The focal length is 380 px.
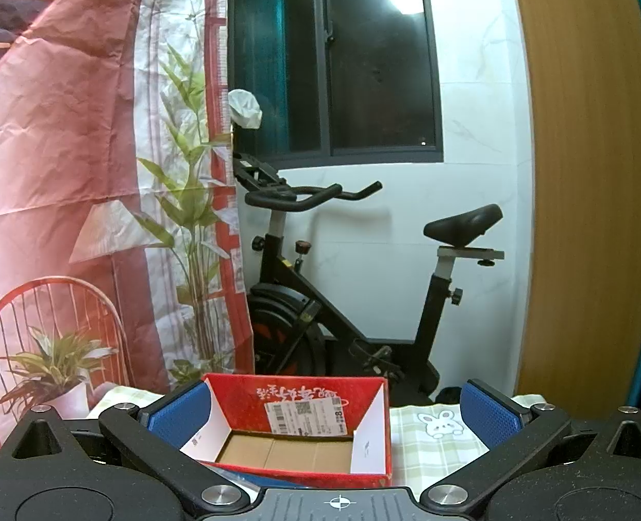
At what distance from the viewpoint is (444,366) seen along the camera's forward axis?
57.06 inches

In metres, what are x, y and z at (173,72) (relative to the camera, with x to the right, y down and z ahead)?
(-0.413, -0.535, 0.938)

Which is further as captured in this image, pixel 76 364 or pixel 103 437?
pixel 76 364

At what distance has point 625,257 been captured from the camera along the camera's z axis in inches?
24.05

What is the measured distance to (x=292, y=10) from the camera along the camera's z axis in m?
1.626

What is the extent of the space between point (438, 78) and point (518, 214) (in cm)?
58.8

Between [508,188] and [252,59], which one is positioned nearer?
[508,188]

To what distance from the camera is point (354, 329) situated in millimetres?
1284

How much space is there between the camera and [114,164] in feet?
2.620

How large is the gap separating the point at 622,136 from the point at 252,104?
4.894 ft

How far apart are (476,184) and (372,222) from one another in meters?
0.426

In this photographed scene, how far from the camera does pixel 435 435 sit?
604 millimetres

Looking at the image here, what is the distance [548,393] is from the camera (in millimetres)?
738

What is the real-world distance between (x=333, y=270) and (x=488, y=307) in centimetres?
63.6

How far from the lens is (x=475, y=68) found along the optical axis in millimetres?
1200

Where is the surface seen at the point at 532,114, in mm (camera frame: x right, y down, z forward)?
(422, -305, 656)

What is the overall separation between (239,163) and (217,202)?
219 mm

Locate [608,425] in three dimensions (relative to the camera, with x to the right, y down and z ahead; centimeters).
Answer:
(6.7, 3.7, 6.4)

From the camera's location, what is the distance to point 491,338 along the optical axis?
135.5cm

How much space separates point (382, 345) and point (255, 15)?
1.753 metres

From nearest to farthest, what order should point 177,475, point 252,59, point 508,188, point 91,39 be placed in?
point 177,475
point 91,39
point 508,188
point 252,59

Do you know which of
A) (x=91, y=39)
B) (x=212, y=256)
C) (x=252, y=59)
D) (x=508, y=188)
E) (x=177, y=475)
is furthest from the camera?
(x=252, y=59)

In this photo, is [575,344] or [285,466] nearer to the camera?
[285,466]
